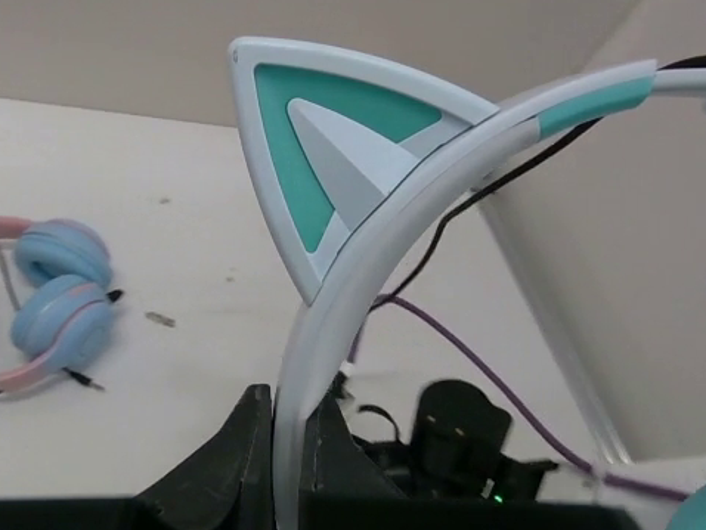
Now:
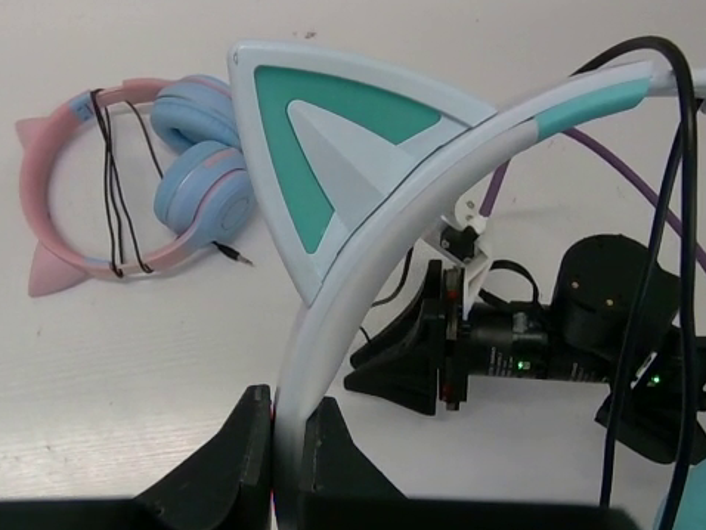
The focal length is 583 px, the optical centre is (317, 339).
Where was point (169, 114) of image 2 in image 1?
[33, 248]
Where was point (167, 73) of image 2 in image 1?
[35, 214]
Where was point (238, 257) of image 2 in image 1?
[90, 383]
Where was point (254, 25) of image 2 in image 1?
[116, 187]
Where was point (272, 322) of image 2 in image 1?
[122, 446]
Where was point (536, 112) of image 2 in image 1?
moved
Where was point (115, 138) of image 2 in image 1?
out of view
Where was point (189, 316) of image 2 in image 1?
[36, 439]
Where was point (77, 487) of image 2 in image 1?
out of view
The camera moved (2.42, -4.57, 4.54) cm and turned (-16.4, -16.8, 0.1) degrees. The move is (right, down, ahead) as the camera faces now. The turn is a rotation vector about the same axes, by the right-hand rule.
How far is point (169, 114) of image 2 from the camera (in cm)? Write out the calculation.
In image 1: (33, 248)
Lens distortion: small
With the camera's turn undone = (33, 248) rotated by (16.4, 16.8, -0.1) degrees = (209, 81)
Shift in x = 209 − 169 = 40 px
Pixels from centre = 209 − 317 = -108 px
Depth = (focal length × move right − pixels from centre × move ahead) / shift = (583 × 2.42 − (-108) × 4.54) / 40 = (1410.86 − (-490.32)) / 40 = 1901.18 / 40 = 47.5 cm
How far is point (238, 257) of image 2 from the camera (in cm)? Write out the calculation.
In image 1: (90, 383)
Lens distortion: small
With the camera's turn undone = (90, 383) rotated by (16.4, 16.8, -0.1) degrees = (270, 216)
Shift in y = 216 − 257 = -41 px
Pixels from centre = 216 − 339 = -123 px
Depth = (focal length × move down − pixels from centre × move ahead) / shift = (583 × (-4.57) − (-123) × 4.54) / (-41) = (-2664.31 − (-558.42)) / (-41) = -2105.89 / (-41) = 51.4 cm
